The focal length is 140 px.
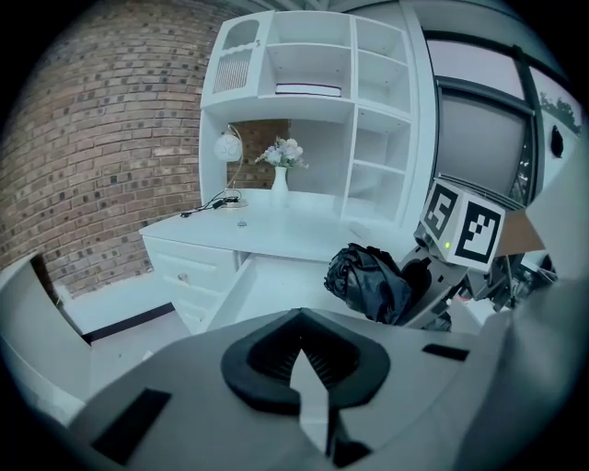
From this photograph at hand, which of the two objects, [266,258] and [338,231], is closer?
[266,258]

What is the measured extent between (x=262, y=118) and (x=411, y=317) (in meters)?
0.989

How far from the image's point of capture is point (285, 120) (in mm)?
1017

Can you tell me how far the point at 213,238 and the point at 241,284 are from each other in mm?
141

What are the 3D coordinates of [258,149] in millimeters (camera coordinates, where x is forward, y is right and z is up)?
(972, -311, 702)

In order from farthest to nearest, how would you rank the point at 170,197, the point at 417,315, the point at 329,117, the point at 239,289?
1. the point at 170,197
2. the point at 329,117
3. the point at 239,289
4. the point at 417,315

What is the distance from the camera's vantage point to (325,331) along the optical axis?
0.074m

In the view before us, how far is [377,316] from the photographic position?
0.452 feet

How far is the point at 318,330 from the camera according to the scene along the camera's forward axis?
7.9cm

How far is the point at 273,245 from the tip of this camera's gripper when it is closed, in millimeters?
218

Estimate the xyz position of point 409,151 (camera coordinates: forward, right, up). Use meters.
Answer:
(0.452, 0.488, 0.380)

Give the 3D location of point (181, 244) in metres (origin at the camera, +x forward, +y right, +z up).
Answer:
(0.311, -0.311, -0.017)

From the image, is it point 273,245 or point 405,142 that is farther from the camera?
point 405,142

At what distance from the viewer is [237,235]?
355 millimetres

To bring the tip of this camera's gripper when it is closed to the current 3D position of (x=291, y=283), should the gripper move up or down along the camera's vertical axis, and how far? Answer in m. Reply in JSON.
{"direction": "down", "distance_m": 0.076}

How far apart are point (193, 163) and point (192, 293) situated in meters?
0.783

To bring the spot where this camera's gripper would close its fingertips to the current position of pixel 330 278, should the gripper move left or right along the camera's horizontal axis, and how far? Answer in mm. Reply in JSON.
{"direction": "right", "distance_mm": 35}

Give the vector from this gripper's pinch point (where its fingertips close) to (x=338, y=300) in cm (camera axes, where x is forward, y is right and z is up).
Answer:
(22.8, 9.9, -11.0)

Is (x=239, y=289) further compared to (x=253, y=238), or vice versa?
(x=253, y=238)

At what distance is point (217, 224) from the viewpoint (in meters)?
0.420

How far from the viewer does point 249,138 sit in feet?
2.922

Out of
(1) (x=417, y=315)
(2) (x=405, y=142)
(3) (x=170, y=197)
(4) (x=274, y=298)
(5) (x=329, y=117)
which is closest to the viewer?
(1) (x=417, y=315)

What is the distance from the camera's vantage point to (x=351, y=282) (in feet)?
0.483

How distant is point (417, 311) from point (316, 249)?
8.69 inches

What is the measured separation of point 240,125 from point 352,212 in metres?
0.983

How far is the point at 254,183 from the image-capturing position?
1067 mm

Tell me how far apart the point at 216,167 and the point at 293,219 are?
0.573 metres
